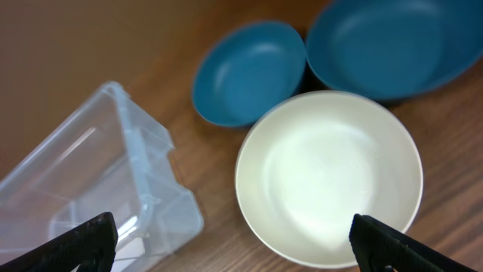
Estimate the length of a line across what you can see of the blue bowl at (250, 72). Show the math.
Real size ≈ 19.6 cm
Opposite edges: (197, 110), (300, 36)
Size in pixels = √((300 - 197)² + (110 - 36)²) = 127 px
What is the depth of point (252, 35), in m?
0.442
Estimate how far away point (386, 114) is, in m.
0.269
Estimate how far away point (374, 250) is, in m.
0.080
